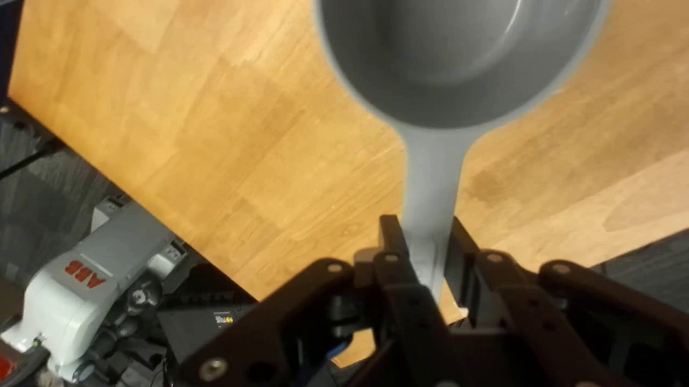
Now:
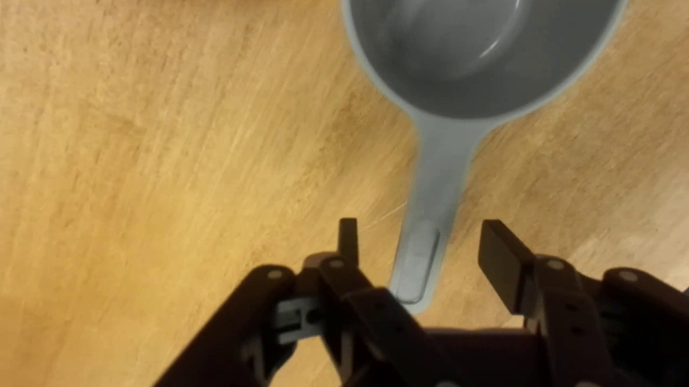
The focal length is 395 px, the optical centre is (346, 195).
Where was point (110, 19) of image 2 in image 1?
out of view
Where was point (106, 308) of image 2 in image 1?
[331, 108]
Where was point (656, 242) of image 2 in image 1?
out of view
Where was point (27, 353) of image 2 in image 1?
[268, 125]
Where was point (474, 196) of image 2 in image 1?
[613, 96]
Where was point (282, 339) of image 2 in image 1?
on the gripper
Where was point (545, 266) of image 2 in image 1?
on the gripper
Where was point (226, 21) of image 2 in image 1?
out of view
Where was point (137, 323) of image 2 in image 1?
[345, 124]
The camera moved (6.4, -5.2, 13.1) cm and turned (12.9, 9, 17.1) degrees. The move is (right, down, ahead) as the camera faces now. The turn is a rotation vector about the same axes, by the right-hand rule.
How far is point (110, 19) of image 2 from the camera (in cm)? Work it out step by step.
Same point in image 1: out of view, so can't triangulate
Estimated depth ≈ 17.7 cm
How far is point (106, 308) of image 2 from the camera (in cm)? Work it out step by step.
Same point in image 1: (331, 108)
Lens distortion: small
Corrected for the turn = (331, 108) rotated by (-12.9, -9, -17.1) degrees = (258, 214)
Parallax in x = 258 - 106 = 152 px
Pixels from centre = 258 - 346 = -88 px
Depth = (focal length · move right - pixels from centre · move ahead) / parallax = (395 · 6.4 - (-88) · 13.1) / 152 = (2528 - (-1152.8)) / 152 = 3680.8 / 152 = 24.2 cm
